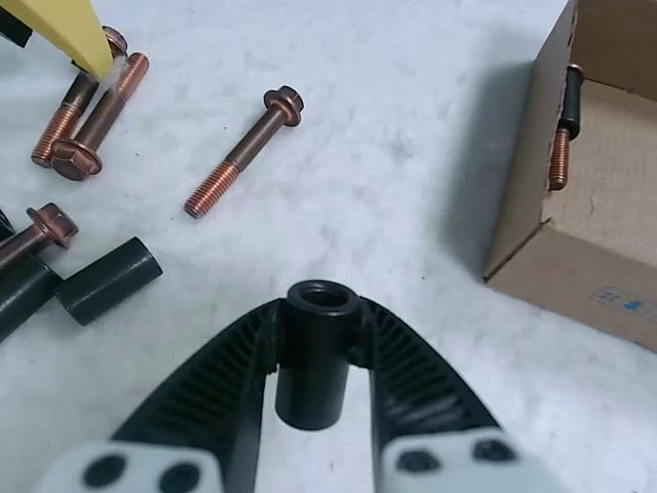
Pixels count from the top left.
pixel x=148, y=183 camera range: 20.4 centimetres
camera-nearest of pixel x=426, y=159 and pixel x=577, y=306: Pixel x=577, y=306
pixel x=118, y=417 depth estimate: 16.1 centimetres
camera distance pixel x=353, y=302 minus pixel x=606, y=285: -4.5 centimetres
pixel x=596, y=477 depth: 17.0 centimetres
